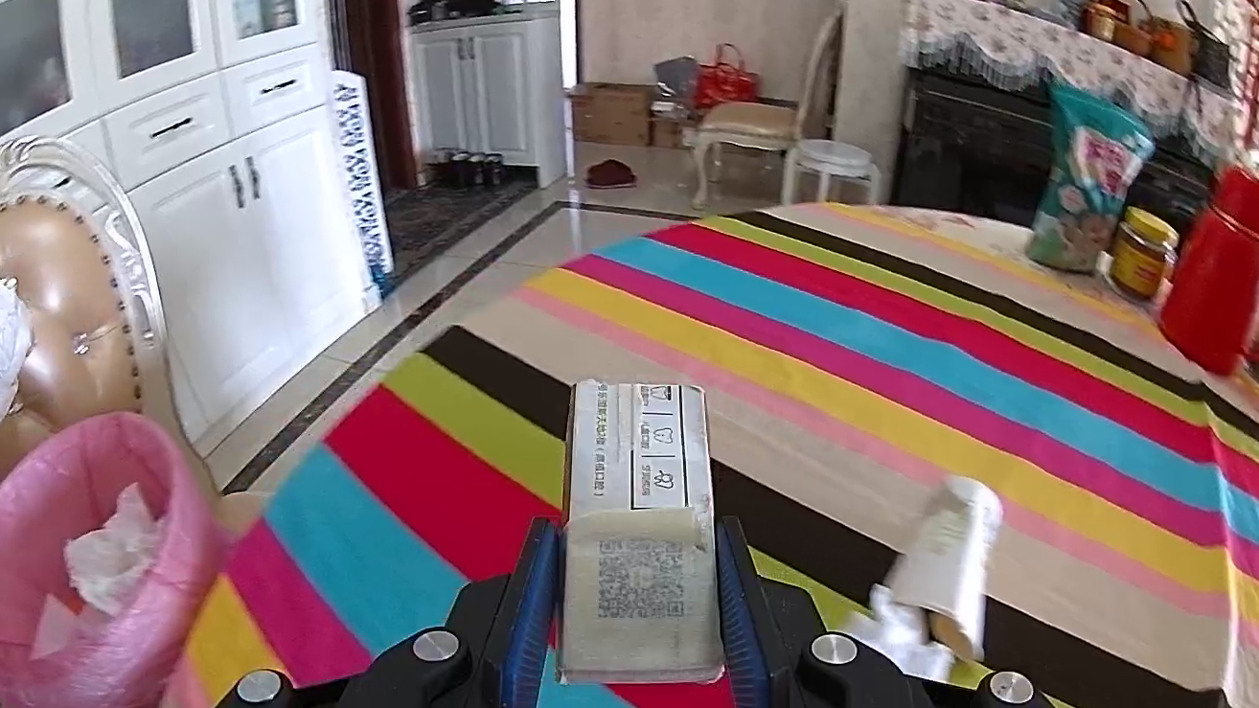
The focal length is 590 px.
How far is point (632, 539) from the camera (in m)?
0.113
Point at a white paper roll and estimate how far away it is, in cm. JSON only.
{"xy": [943, 575], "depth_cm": 23.9}
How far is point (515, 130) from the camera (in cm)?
292.6
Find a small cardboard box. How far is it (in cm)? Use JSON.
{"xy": [638, 527], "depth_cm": 11.5}
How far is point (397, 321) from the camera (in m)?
1.989
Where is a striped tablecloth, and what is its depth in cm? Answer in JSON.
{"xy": [823, 354], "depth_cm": 44.8}
